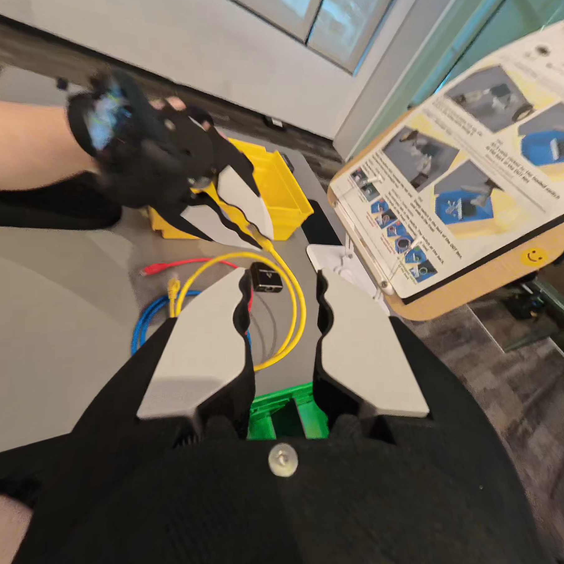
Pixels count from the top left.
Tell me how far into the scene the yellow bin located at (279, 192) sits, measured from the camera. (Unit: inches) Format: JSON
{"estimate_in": 23.9}
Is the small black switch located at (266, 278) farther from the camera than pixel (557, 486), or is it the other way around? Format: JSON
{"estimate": "pixel (557, 486)"}
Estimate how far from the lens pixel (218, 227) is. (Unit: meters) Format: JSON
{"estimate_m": 0.256}
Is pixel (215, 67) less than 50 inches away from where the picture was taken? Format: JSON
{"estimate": false}
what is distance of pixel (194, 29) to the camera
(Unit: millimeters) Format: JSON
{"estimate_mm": 2176}
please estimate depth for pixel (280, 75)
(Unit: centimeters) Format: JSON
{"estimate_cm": 267.7}
